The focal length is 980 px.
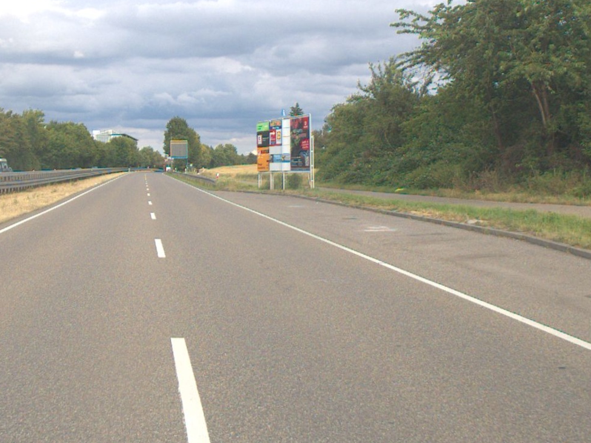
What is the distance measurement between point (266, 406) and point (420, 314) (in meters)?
4.27

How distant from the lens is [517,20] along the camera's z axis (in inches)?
1494

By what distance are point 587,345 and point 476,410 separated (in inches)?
107

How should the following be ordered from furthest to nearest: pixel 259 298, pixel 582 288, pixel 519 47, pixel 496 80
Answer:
pixel 496 80, pixel 519 47, pixel 582 288, pixel 259 298

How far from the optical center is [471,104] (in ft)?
147

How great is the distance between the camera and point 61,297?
11.2 meters

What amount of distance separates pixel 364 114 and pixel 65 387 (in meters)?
68.3

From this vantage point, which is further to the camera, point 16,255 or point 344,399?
point 16,255

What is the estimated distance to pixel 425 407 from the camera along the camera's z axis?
6441mm

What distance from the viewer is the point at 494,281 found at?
13417mm

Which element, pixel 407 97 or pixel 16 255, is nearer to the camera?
pixel 16 255

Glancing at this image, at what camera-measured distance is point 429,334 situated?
9.09 metres

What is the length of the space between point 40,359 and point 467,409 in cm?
335

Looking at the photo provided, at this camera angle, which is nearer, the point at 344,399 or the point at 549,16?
the point at 344,399

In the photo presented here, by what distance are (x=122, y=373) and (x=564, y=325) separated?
15.1 feet

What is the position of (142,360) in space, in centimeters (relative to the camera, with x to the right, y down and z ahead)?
(-121, 104, 770)

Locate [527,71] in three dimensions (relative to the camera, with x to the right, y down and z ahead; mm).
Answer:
(7954, -4963, 34562)

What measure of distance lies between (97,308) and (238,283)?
9.07 ft

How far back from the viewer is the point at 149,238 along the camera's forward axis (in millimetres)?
20481

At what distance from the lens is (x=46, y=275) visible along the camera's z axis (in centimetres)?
1333

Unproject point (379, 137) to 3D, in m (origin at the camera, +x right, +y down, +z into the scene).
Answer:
(5.32, -5.14, 63.07)

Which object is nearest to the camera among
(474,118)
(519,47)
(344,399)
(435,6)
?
(344,399)

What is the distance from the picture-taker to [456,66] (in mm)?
36761
